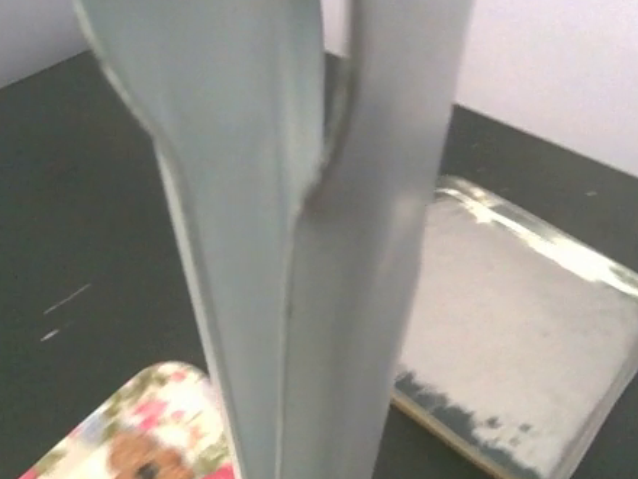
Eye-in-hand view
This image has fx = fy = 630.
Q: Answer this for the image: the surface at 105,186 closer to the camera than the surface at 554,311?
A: No.
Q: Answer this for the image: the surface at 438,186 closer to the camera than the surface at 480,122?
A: Yes.
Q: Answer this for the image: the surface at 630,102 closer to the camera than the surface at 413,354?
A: No.
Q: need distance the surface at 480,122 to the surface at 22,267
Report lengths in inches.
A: 15.7in.
